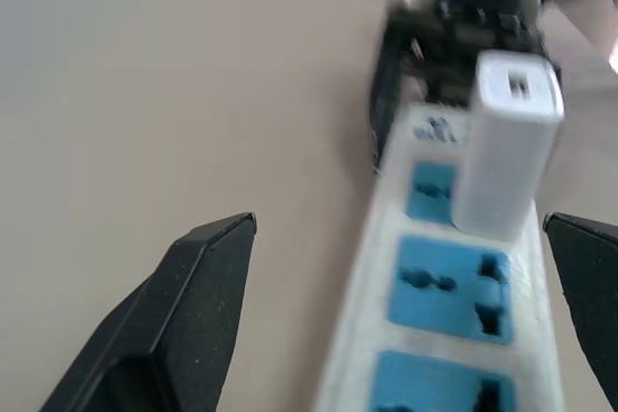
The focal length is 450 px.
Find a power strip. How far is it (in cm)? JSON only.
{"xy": [447, 375], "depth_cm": 10.5}
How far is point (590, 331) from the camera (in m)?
0.085
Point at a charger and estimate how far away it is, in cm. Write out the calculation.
Position in the image: (509, 149)
Opposite edges: (469, 139), (549, 153)
Apparent span = sqrt((549 - 469)^2 + (153 - 139)^2) = 81 px
Actual span ≈ 2.1 cm
Distance = focal length * actual span / apparent span = 450 * 2.1 / 81 = 11.7 cm
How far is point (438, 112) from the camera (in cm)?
18.9
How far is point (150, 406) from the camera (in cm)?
6.2
